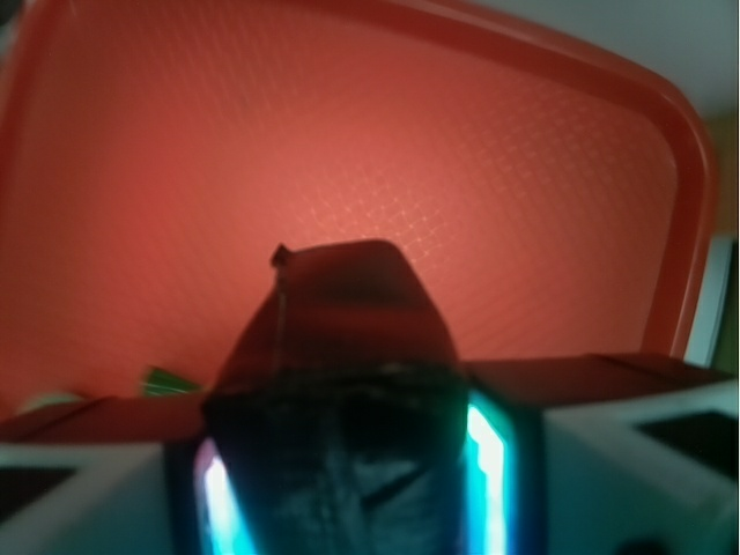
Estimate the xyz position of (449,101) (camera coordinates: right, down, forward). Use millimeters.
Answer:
(54, -100, 205)

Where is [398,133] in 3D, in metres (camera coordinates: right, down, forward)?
(0.026, -0.081, 0.206)

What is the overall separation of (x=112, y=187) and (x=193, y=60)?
0.274 feet

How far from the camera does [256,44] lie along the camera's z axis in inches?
7.99

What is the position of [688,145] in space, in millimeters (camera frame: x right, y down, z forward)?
(191, -78, 196)

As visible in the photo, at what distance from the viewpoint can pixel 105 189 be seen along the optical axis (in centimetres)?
20.5

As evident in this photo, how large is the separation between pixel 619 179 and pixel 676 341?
3.73 inches

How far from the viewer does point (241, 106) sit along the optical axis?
0.669ft

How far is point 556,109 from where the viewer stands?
0.677ft

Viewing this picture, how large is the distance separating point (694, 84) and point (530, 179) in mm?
116

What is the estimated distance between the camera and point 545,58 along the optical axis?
0.199m

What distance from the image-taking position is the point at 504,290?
212 mm

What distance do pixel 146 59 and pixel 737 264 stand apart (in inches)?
13.66

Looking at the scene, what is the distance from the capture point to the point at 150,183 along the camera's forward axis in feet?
0.672

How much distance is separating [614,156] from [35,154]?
0.332 m

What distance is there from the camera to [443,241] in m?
0.210

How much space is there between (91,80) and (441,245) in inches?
8.59

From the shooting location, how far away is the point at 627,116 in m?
0.206
